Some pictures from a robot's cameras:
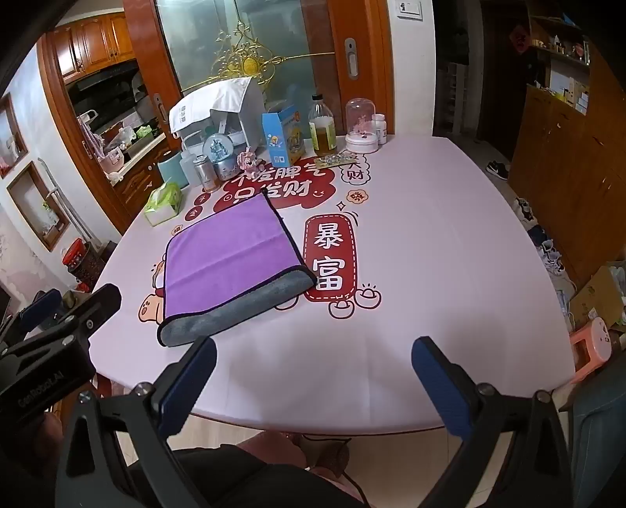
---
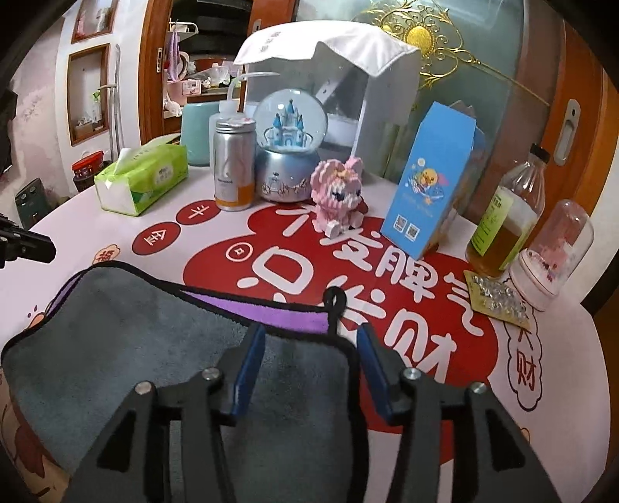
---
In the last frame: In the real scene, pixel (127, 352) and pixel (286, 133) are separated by 29 centimeters, point to point.
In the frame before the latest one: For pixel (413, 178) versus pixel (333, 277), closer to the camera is pixel (333, 277).
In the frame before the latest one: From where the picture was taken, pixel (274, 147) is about 63 centimeters away.
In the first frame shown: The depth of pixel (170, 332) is 34 centimeters.
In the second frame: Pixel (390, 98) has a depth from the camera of 30 centimeters.
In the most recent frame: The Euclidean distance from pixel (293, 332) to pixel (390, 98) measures 38 centimeters.
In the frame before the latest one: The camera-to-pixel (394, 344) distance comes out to 32 centimeters.
